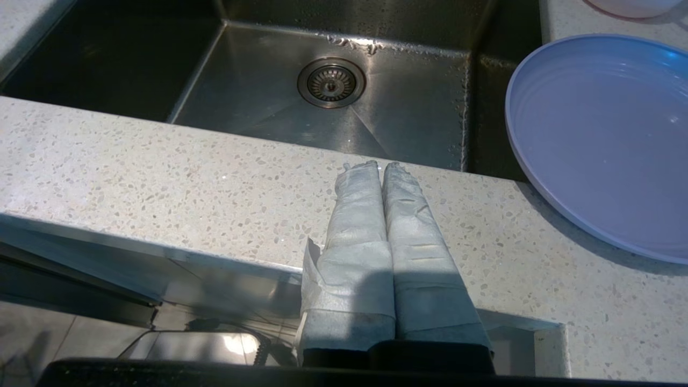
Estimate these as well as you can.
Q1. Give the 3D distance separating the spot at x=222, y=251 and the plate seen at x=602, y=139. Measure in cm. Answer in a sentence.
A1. The distance of the spot at x=222, y=251 from the plate seen at x=602, y=139 is about 30.5 centimeters.

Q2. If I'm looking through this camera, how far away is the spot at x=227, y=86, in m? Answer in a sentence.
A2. From the viewpoint of this photo, the spot at x=227, y=86 is 0.612 meters away.

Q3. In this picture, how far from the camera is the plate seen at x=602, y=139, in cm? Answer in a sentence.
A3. The plate seen at x=602, y=139 lies at roughly 27.5 centimeters from the camera.

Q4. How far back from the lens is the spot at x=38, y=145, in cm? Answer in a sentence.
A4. Looking through the camera, the spot at x=38, y=145 is about 28.4 centimeters away.

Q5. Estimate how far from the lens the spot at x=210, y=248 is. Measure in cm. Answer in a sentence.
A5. The camera is separated from the spot at x=210, y=248 by 24.2 centimeters.

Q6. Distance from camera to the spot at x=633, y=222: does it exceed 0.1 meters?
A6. Yes.

